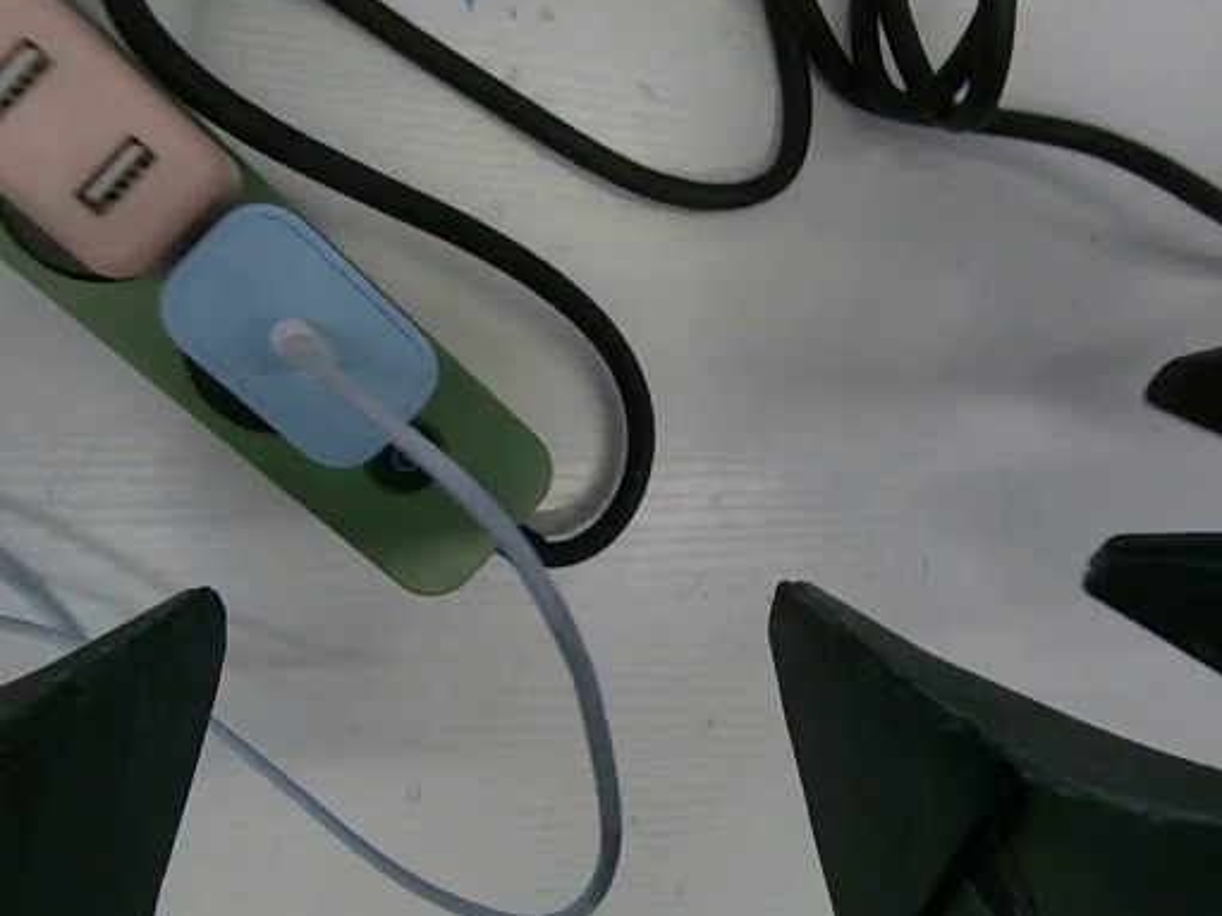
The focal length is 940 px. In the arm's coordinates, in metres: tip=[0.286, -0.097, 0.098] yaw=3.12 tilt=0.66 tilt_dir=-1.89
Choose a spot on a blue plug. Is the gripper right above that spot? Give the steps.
Blue plug: pixel (297, 338)
Going straight down, the gripper lands at: (449, 494)
Gap right in the image ~ -0.030 m
Gap up in the image ~ 0.040 m
Image right, in the arm's axes = (cos(yaw), sin(yaw)) = (cos(3.12), sin(3.12)) = (-1.000, 0.022)
Image up, in the arm's axes = (-sin(yaw), cos(yaw)) = (-0.022, -1.000)
Move = gap right * image right + gap up * image up = -0.030 * (-1.000, 0.022) + 0.040 * (-0.022, -1.000) = (0.029, -0.041) m
Goal = tip + move = (0.286, -0.097) + (0.029, -0.041) = (0.315, -0.138) m
Length of the move = sqrt(0.029**2 + (-0.041)**2) = 0.050 m
Lined up (within 0.02 m)? 0.050 >= 0.02, so no
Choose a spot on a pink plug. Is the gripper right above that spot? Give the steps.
Pink plug: pixel (58, 123)
Going straight down, the gripper lands at: (449, 494)
Gap right in the image ~ -0.062 m
Gap up in the image ~ 0.071 m
Image right, in the arm's axes = (cos(yaw), sin(yaw)) = (cos(3.12), sin(3.12)) = (-1.000, 0.022)
Image up, in the arm's axes = (-sin(yaw), cos(yaw)) = (-0.022, -1.000)
Move = gap right * image right + gap up * image up = -0.062 * (-1.000, 0.022) + 0.071 * (-0.022, -1.000) = (0.060, -0.072) m
Goal = tip + move = (0.286, -0.097) + (0.060, -0.072) = (0.346, -0.169) m
Length of the move = sqrt(0.060**2 + (-0.072)**2) = 0.094 m
Lined up (within 0.02 m)? 0.094 >= 0.02, so no
